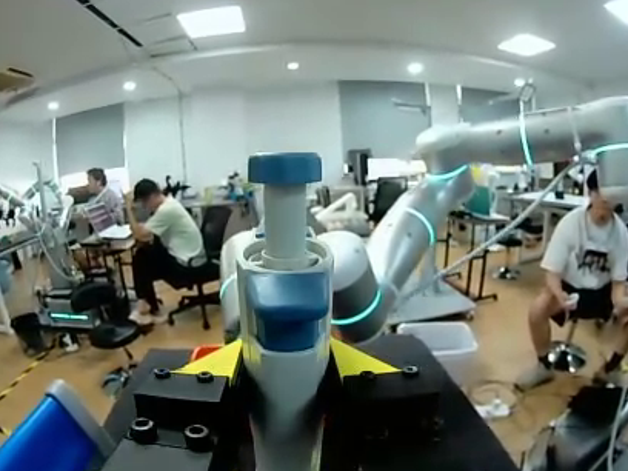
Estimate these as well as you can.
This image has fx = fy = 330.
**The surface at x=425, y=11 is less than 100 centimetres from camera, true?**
no

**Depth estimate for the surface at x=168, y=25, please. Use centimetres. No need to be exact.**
238 centimetres

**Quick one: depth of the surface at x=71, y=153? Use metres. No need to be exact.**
4.66 metres

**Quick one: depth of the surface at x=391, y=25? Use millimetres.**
2933 millimetres

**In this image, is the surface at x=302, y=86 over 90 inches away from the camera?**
yes

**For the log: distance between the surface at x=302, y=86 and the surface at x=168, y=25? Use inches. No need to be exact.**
114 inches

